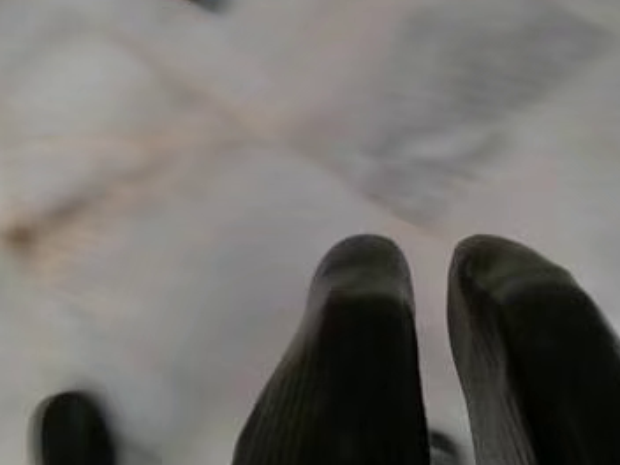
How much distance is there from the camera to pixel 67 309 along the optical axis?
27.30 inches

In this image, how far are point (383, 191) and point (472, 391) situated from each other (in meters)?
0.57

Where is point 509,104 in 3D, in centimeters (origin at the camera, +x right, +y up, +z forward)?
(18.4, 11.8, 64.3)

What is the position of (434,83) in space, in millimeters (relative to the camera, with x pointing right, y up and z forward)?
(119, 143, 671)

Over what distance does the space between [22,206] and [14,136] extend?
0.268 ft

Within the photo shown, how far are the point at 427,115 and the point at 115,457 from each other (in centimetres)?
42.0

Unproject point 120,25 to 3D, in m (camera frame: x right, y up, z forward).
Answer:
(-0.206, 0.225, 0.764)

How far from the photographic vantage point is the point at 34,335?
2.279 ft

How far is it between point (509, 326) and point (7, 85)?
814mm

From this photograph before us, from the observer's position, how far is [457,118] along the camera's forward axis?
64.9cm

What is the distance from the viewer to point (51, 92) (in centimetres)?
76.8

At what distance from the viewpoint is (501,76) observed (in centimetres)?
65.7

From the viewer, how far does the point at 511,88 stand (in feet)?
2.13

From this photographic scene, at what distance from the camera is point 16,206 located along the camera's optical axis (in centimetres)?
74.8

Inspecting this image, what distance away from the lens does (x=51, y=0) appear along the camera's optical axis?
2.581 ft

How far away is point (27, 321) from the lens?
703mm
